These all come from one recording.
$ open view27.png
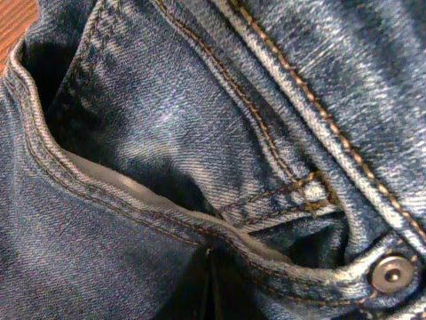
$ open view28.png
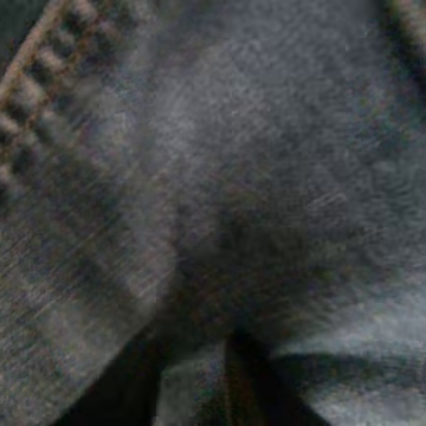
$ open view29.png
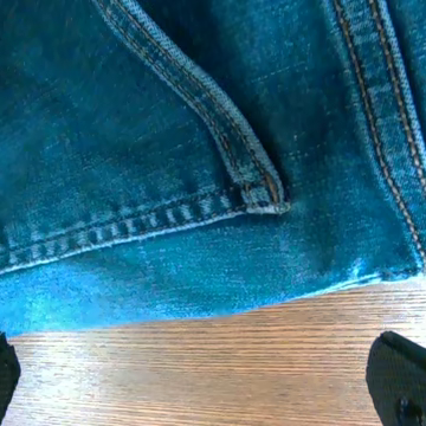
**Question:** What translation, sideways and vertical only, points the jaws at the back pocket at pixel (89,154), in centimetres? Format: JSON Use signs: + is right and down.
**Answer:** {"right_cm": -4.1, "down_cm": -2.8}

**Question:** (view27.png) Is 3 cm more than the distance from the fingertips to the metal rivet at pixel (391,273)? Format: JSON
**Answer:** {"answer": false}

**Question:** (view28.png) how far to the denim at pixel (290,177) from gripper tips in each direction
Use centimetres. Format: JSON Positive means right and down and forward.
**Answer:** {"right_cm": 2.2, "down_cm": -4.3, "forward_cm": 0.6}

